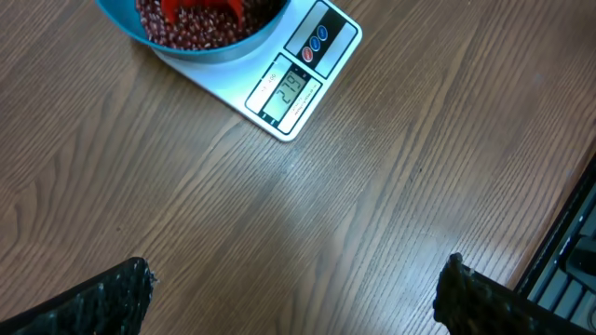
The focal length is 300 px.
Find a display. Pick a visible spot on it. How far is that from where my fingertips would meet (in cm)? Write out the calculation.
Where the fingertips would meet: pixel (295, 275), depth ≈ 9.5 cm
Display: pixel (286, 92), depth ≈ 31.3 cm
Ahead = object depth − fingertip depth = 31.3 − 9.5 = 21.8 cm
Right of the fingertips ≈ -1.2 cm
Down from the fingertips ≈ -11.2 cm
Distance = √(ahead² + right² + down²) = √(21.8² + (-1.2)² + (-11.2)²) = 24.5 cm
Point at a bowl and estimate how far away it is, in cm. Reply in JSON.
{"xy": [228, 55], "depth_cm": 25.3}
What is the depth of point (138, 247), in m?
0.308
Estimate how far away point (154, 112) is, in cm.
31.8
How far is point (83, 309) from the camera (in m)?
0.067
